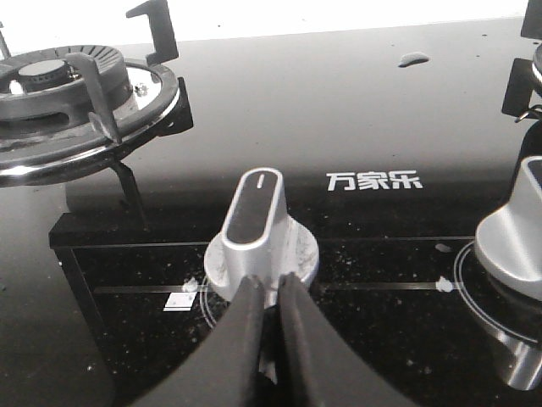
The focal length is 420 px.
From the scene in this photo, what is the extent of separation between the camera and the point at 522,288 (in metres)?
0.140

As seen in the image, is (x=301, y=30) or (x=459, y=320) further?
(x=301, y=30)

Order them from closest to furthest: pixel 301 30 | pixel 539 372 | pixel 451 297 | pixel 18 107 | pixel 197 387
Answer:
1. pixel 197 387
2. pixel 539 372
3. pixel 451 297
4. pixel 18 107
5. pixel 301 30

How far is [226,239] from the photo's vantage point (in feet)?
0.433

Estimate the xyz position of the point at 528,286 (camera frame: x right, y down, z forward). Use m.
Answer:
(0.084, 0.032, 0.137)

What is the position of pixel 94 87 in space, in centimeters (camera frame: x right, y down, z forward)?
(-10.3, -5.7, 24.4)

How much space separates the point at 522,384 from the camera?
129mm

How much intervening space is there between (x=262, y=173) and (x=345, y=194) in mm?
70

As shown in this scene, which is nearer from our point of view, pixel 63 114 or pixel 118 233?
pixel 118 233

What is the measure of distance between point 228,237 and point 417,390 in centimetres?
7.5

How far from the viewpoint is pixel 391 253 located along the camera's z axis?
17.9cm

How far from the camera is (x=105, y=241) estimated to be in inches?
8.02

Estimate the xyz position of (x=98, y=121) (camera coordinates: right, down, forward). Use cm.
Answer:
(-11.1, -4.2, 27.0)

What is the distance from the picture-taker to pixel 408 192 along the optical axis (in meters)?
0.213

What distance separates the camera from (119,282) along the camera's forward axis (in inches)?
7.10

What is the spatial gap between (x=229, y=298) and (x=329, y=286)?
1.71 inches

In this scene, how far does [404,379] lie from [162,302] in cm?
9.5

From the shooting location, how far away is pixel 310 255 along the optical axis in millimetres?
157

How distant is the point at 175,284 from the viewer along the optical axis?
0.176 meters

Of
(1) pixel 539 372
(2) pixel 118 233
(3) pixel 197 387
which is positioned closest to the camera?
(3) pixel 197 387

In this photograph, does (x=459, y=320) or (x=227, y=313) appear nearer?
(x=227, y=313)

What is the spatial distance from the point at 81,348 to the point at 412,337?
0.119 meters

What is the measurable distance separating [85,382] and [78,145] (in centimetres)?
16.0
